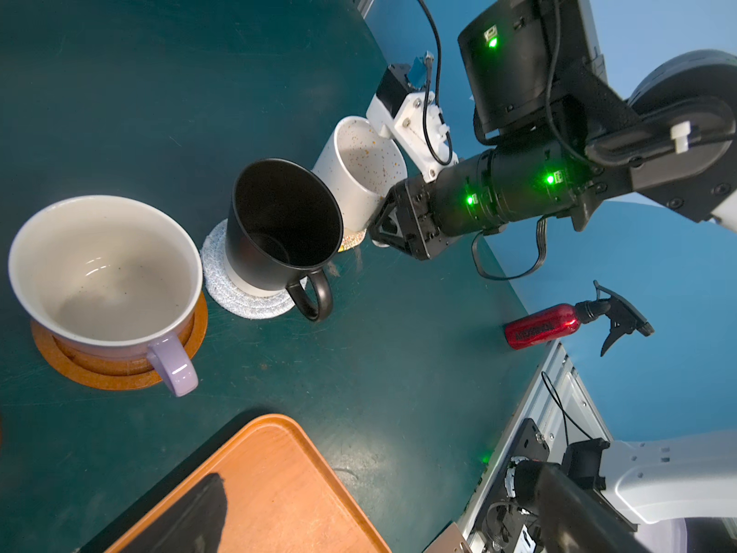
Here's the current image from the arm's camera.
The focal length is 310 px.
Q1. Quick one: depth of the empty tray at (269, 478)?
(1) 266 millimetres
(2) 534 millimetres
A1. (1)

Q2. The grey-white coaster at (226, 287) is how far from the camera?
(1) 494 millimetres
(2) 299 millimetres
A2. (2)

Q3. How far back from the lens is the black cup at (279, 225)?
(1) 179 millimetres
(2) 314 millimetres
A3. (2)

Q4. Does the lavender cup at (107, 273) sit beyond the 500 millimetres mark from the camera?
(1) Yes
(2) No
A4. (2)

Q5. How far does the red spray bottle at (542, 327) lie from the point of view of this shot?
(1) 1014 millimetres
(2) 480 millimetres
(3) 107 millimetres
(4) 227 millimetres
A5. (2)

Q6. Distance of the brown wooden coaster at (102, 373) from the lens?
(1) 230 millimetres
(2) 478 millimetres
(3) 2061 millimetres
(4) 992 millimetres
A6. (1)

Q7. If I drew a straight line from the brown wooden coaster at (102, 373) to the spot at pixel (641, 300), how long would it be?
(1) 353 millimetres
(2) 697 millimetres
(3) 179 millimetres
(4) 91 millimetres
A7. (2)

